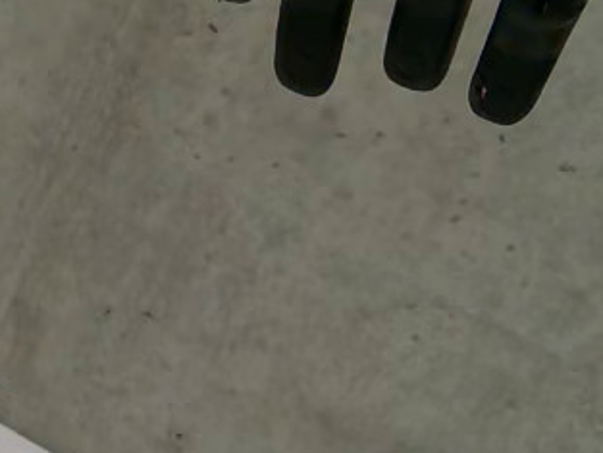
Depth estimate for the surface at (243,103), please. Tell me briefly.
Roughly 67.6 centimeters from the viewpoint.
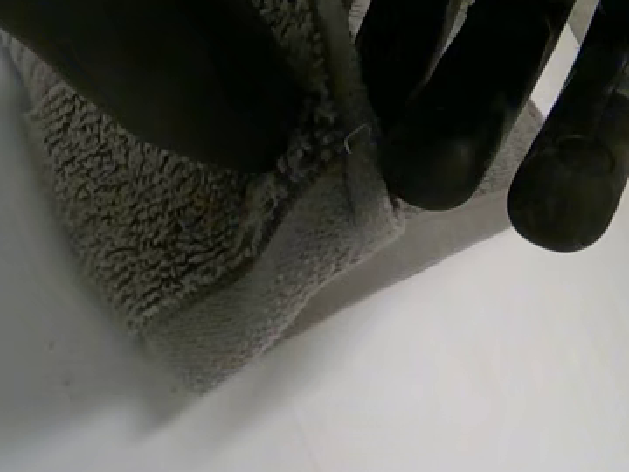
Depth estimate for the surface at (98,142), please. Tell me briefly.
Roughly 14.3 centimeters from the viewpoint.
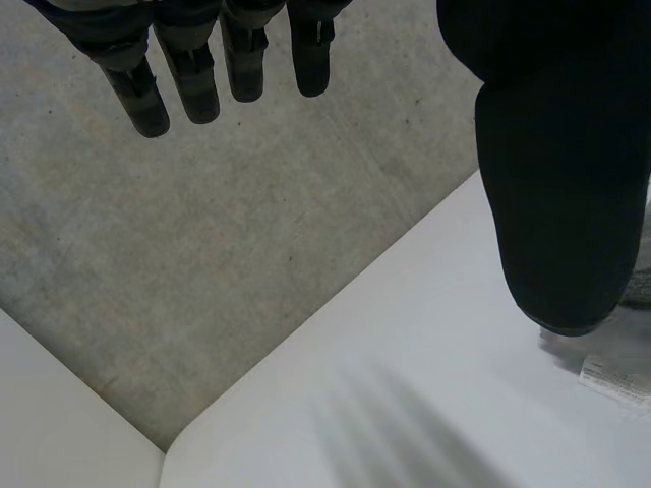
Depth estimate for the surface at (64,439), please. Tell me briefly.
Roughly 47.7 centimeters from the viewpoint.
